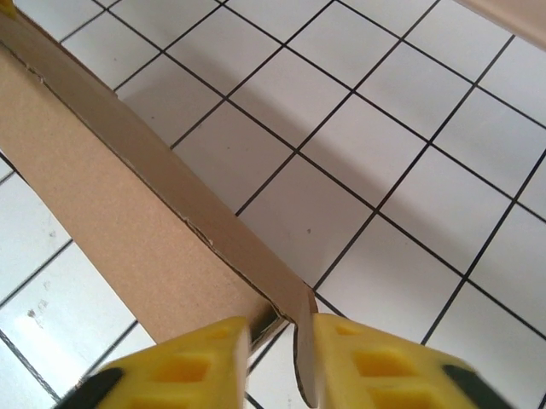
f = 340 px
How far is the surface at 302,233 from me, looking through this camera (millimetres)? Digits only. 318
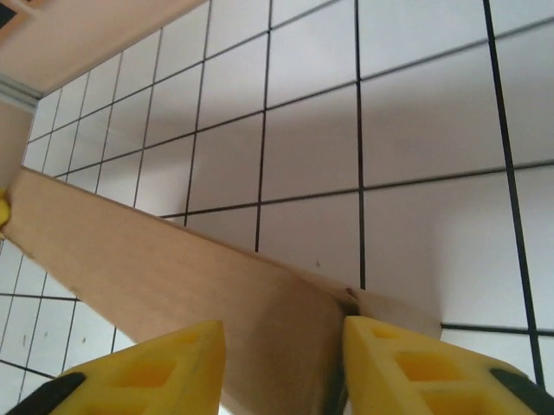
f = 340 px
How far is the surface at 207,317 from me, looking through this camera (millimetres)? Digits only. 111
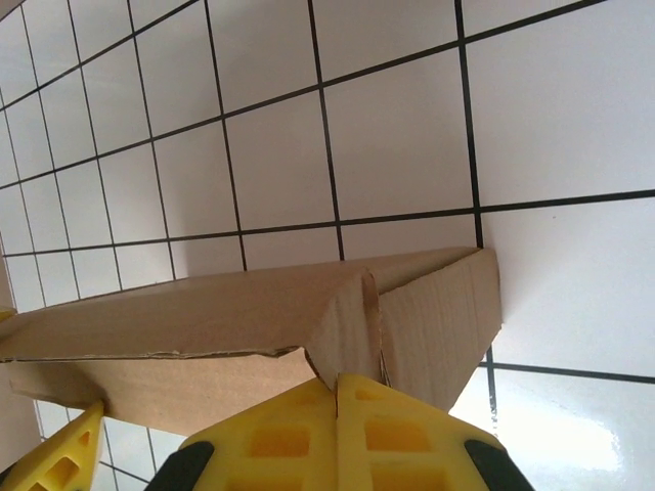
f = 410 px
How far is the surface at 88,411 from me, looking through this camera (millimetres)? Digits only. 194
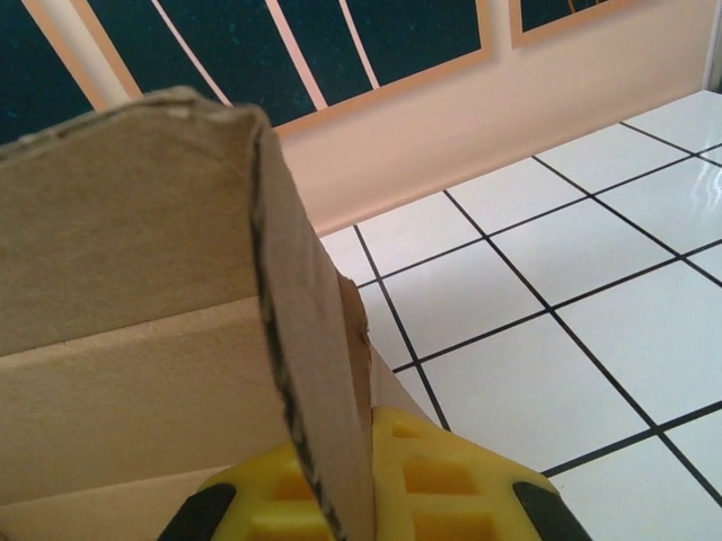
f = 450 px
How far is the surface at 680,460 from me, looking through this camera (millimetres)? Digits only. 217
